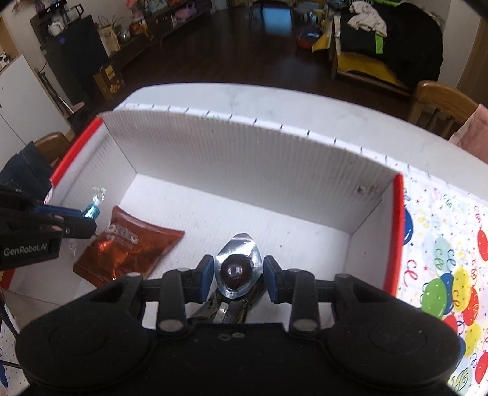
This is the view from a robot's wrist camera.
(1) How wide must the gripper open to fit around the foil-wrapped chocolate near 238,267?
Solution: 3.6 centimetres.
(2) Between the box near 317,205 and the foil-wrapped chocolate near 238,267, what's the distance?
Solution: 10.1 centimetres.
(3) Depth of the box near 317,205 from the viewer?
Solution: 19.9 centimetres.
